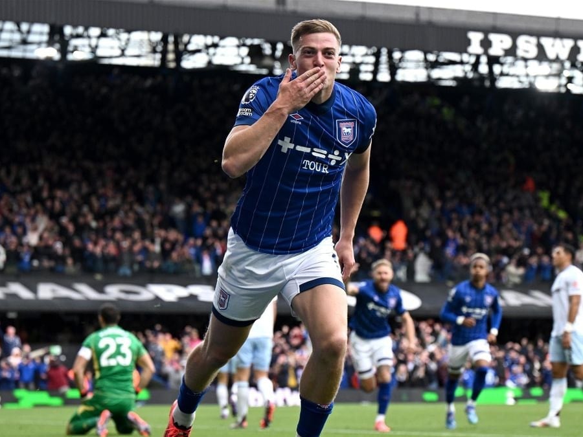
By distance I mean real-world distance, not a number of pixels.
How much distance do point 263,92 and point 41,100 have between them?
3168 cm

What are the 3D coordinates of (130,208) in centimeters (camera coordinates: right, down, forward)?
(-470, -30, 3314)

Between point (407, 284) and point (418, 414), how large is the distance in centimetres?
1300

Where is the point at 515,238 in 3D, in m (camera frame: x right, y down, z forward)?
(7.28, 0.65, 36.89)

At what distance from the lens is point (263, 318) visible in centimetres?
1547

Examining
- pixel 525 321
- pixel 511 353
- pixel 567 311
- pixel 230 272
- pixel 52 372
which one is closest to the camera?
pixel 230 272

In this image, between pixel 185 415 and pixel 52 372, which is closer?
pixel 185 415

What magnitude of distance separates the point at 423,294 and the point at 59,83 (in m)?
14.5

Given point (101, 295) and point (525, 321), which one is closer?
point (101, 295)

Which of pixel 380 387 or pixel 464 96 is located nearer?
pixel 380 387

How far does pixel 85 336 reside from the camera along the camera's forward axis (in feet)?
103

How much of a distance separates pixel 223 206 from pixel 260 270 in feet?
91.8

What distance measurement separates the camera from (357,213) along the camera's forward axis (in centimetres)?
749

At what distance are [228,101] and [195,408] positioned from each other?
33217 millimetres

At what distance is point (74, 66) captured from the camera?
38834 millimetres

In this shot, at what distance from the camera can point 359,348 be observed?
630 inches

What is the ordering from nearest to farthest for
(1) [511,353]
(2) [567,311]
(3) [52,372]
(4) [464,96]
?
(2) [567,311]
(3) [52,372]
(1) [511,353]
(4) [464,96]

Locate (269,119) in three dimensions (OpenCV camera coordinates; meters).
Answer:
(-0.12, -0.53, 6.06)

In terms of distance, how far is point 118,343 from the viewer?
42.5 feet

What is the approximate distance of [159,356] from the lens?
26.8m

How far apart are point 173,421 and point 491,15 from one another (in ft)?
96.5

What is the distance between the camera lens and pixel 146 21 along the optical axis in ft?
102

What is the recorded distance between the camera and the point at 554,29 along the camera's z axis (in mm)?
34790
